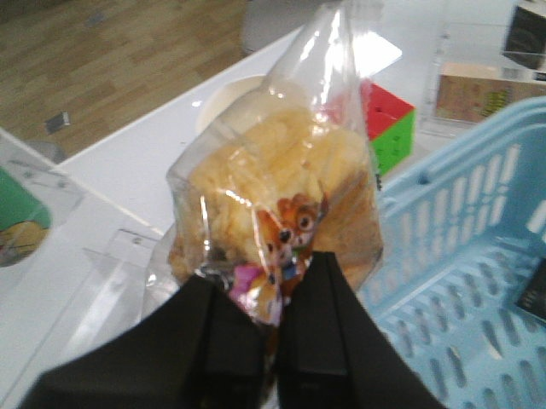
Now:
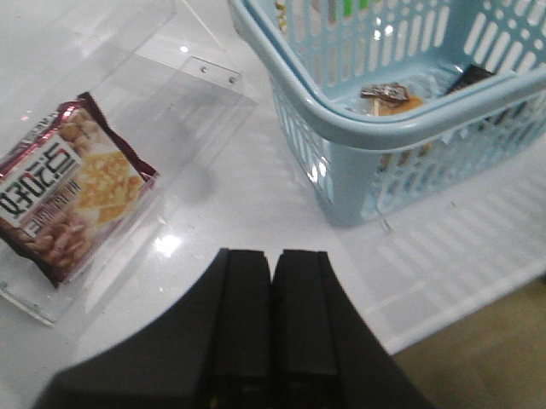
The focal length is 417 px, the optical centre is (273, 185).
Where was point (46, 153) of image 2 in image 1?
out of view
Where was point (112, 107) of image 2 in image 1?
hidden
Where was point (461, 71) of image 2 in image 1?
[528, 249]
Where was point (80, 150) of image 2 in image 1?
out of view
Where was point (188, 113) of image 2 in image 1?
hidden
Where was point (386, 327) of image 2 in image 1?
out of view
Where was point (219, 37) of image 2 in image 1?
hidden
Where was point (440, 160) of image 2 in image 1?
out of view
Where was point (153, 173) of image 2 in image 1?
out of view
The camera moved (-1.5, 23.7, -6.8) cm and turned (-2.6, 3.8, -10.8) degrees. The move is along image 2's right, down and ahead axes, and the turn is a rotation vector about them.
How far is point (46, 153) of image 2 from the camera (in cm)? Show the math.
Same point in image 1: out of view, so can't triangulate
Estimated depth ≈ 36.0 cm
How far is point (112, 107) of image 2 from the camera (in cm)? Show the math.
Same point in image 1: hidden, so can't triangulate
Estimated depth ≈ 55.8 cm
